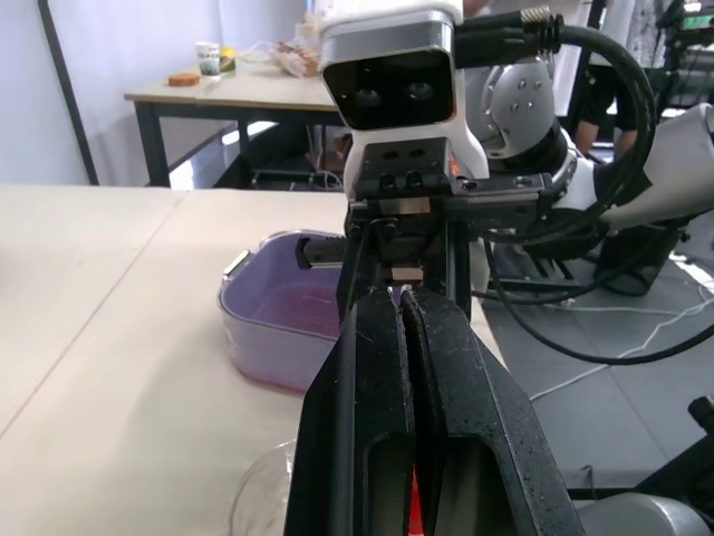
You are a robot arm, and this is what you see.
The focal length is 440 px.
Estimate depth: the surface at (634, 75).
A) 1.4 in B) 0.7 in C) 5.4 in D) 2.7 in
C

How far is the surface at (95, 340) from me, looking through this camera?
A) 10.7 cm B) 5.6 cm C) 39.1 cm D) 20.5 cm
C

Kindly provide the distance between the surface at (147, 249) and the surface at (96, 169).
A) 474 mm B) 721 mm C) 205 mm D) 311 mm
B

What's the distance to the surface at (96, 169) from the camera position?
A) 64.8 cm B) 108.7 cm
B

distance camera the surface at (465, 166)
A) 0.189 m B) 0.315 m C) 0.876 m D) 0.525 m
A

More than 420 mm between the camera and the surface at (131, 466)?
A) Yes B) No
B

